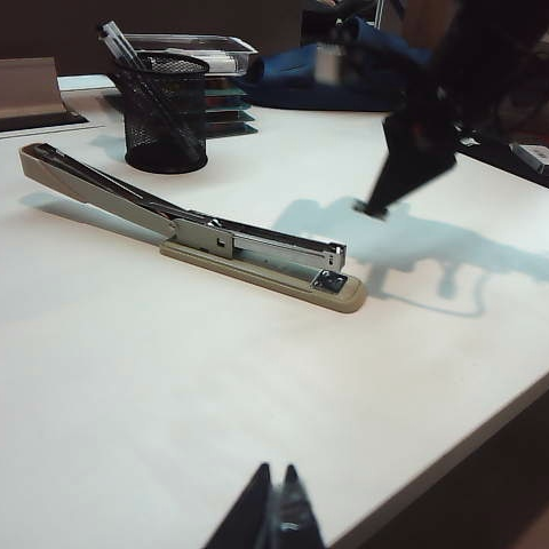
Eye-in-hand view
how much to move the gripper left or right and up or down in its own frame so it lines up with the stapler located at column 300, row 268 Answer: 14 mm to the left, 106 mm down
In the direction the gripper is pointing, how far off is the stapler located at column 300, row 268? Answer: roughly 281 mm
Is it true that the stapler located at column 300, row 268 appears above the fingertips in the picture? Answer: yes
